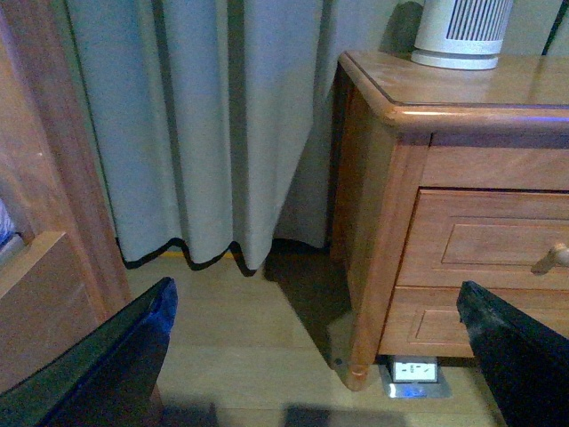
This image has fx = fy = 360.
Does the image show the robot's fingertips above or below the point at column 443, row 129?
In the image, the robot's fingertips are below the point at column 443, row 129.

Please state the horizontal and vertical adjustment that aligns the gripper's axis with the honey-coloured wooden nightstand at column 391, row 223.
The gripper should go 4.6 inches right and 5.6 inches down.

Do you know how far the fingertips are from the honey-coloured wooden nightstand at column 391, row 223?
The gap is 13.2 inches.

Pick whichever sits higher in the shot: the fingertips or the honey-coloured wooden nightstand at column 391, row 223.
The honey-coloured wooden nightstand at column 391, row 223 is higher in the shot.

